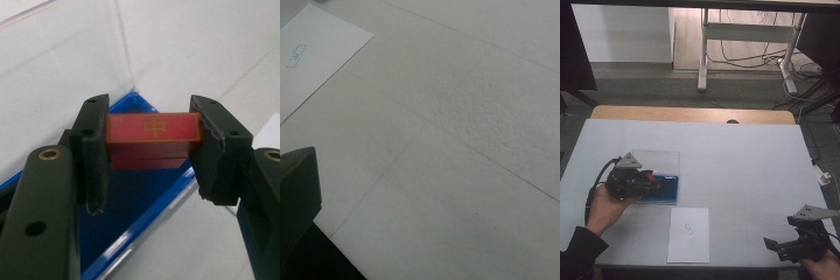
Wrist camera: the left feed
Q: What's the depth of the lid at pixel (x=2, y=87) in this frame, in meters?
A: roughly 0.167 m
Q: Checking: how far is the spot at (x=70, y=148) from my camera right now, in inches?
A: roughly 3.2 in
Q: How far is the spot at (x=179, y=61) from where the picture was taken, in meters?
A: roughly 0.251 m
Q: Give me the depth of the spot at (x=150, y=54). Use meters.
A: roughly 0.251 m
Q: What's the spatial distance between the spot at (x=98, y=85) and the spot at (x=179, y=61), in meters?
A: roughly 0.086 m
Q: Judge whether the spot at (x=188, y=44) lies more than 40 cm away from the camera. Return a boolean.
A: false
